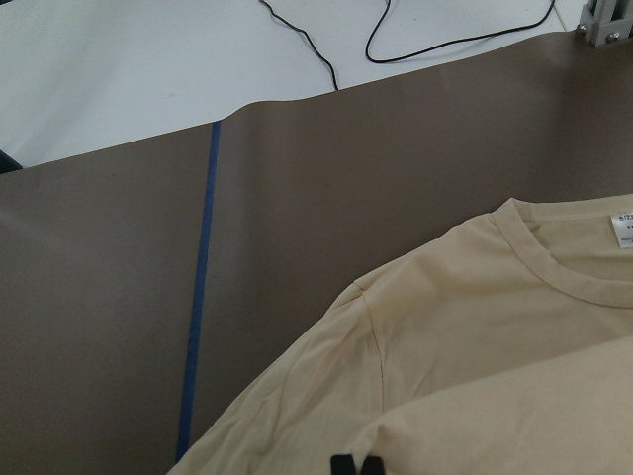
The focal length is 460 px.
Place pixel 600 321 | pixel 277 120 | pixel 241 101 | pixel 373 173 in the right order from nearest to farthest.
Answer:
pixel 600 321 < pixel 373 173 < pixel 277 120 < pixel 241 101

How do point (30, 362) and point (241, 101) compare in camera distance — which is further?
point (241, 101)

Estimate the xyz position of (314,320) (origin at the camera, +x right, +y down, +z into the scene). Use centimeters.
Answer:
(-0.3, 6.6, 35.8)

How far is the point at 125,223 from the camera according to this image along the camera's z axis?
46.8 cm

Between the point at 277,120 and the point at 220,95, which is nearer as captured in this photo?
the point at 277,120

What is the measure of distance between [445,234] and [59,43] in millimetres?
920

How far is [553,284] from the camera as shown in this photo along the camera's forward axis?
317 mm

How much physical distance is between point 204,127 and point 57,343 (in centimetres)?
26.1

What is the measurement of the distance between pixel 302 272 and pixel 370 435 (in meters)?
0.194

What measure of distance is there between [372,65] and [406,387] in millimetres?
465

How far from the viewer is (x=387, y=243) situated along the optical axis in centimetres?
37.1

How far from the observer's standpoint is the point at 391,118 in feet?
1.423

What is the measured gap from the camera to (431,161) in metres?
0.397

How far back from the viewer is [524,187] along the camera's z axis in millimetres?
361

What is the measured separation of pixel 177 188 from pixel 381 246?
22.6 cm

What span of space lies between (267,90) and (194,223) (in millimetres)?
305

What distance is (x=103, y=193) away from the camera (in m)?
0.499

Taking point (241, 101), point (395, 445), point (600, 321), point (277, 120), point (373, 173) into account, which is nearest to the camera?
point (395, 445)

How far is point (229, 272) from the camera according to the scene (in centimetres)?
40.0

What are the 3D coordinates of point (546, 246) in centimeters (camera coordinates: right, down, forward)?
(16.6, 0.8, 33.2)

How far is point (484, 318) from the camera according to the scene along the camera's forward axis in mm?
320

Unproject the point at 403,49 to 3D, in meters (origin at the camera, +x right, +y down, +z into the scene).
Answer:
(0.117, -0.256, 0.630)

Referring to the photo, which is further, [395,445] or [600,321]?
[600,321]
